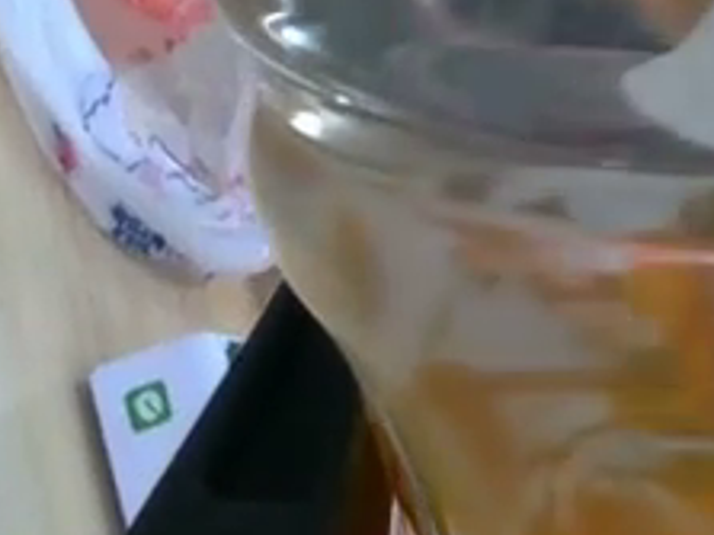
Measured in 3D, the distance from the surface at (8, 437) to the surface at (36, 222) is 5 inches.
The vector from the surface at (216, 283) to the surface at (46, 494) has a length of 10 inches.
In camera coordinates, the surface at (8, 437) has a depth of 17 inches.
Looking through the camera, the surface at (216, 283) is about 26 inches away.
